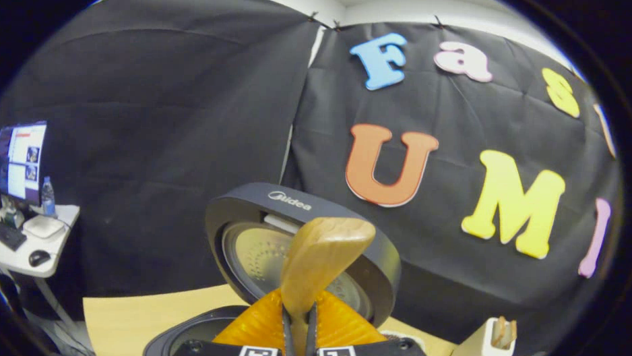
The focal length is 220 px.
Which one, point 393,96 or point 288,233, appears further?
point 393,96

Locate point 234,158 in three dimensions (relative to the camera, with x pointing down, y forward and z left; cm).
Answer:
(-9.9, 87.0, 34.4)

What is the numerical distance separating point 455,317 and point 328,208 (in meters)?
0.737

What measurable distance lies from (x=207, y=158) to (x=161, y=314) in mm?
769

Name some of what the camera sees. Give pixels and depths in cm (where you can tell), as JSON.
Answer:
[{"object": "white toaster", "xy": [483, 354]}, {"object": "lid", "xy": [265, 205], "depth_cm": 14.3}]

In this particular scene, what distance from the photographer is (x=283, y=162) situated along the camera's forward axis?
844mm

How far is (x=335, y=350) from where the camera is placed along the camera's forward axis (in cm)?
5.7

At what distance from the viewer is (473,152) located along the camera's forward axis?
1.904 ft

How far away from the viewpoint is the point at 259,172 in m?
0.846

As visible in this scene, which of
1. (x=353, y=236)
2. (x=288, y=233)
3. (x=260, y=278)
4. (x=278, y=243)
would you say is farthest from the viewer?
(x=260, y=278)

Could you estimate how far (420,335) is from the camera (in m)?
0.412

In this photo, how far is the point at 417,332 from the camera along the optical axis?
0.430 meters

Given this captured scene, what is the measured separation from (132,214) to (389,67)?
136.8cm

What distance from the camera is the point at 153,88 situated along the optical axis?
0.705 metres

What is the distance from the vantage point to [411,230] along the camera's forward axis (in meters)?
0.636

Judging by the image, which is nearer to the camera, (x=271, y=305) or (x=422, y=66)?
(x=271, y=305)

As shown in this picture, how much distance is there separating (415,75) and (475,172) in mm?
460

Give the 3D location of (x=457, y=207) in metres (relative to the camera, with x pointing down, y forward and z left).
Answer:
(0.089, 0.579, -0.458)
